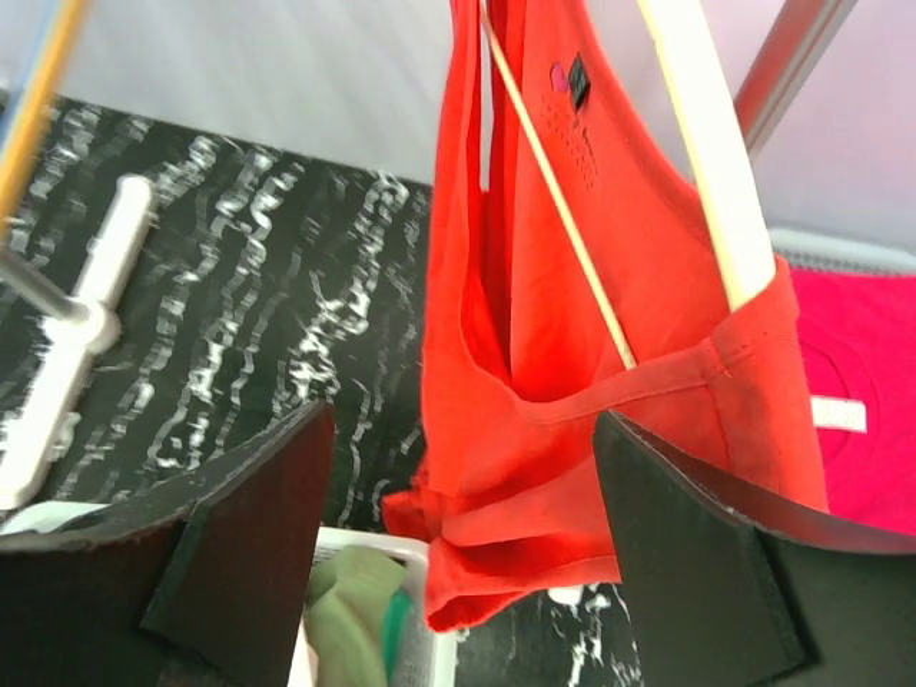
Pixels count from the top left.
Prompt: Does the basket at pixel (427, 661) appear on the left or right relative to the tool tip?
Response: Left, judging by the image.

Prompt: Camera distance of the basket at pixel (427, 661)?
Response: Depth: 408 mm.

